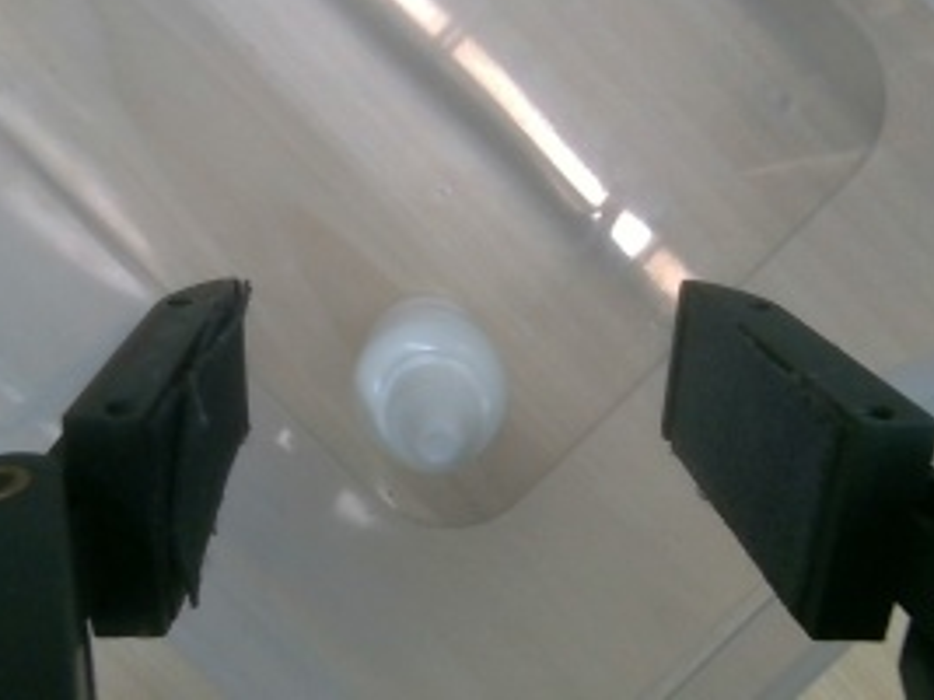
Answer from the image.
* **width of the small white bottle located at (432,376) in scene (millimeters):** 39
